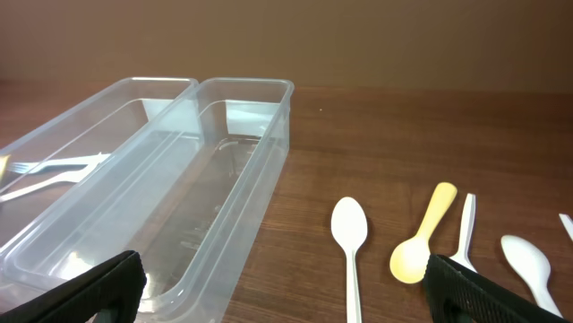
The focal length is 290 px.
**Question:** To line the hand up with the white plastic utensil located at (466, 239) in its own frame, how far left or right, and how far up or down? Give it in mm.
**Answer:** right: 180 millimetres; down: 118 millimetres

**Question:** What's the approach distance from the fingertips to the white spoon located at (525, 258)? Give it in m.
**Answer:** 0.132 metres

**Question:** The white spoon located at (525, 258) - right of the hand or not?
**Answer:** yep

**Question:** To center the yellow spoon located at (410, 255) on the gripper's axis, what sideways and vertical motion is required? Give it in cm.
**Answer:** right: 11.4 centimetres; down: 11.7 centimetres

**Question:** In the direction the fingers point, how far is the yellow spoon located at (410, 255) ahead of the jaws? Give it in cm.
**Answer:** 13.3 centimetres

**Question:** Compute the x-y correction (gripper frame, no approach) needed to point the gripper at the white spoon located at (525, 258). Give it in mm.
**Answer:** right: 220 millimetres; down: 120 millimetres

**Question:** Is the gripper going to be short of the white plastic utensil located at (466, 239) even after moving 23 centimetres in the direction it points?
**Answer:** nope

